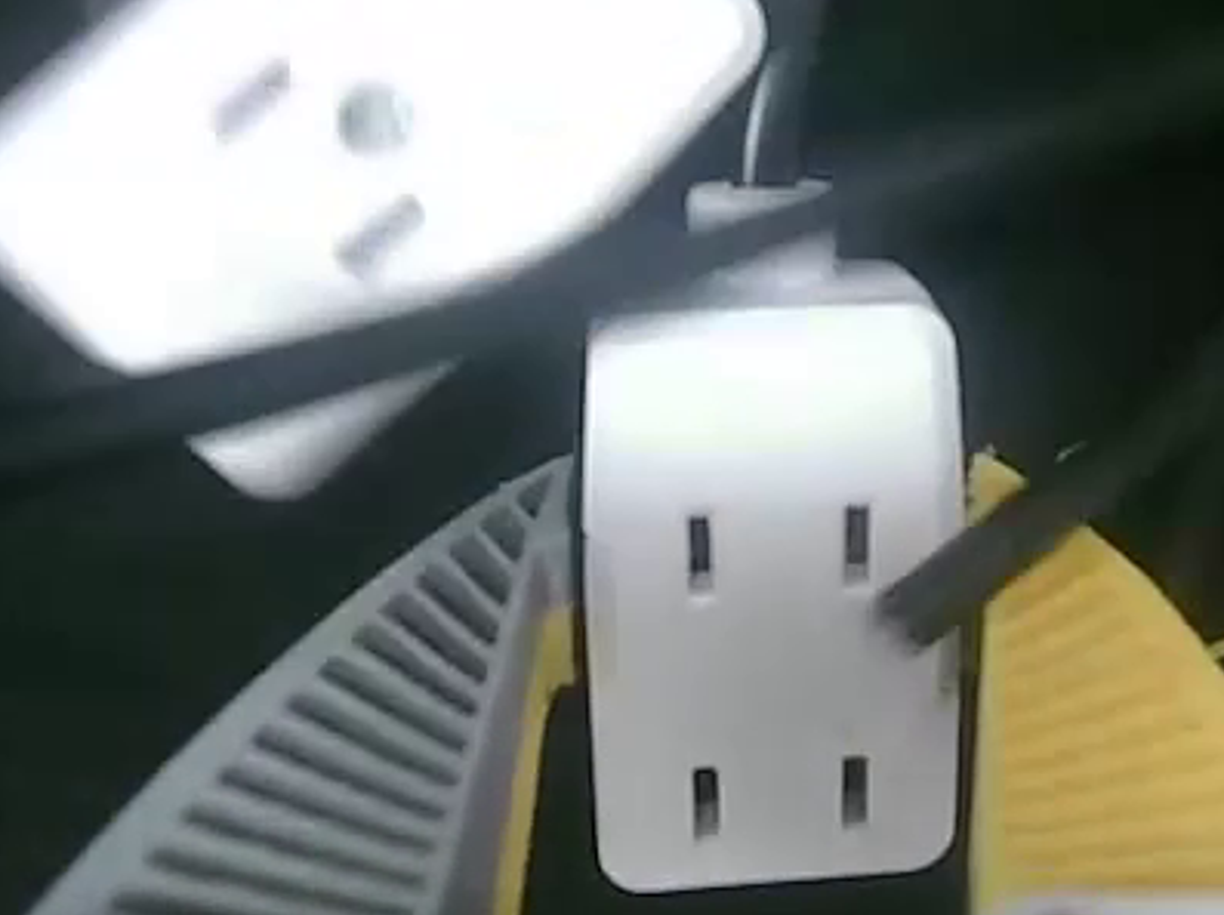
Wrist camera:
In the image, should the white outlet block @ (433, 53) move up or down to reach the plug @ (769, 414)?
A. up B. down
B
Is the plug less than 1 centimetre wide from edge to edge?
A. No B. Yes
A
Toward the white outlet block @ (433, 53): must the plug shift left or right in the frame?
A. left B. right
A
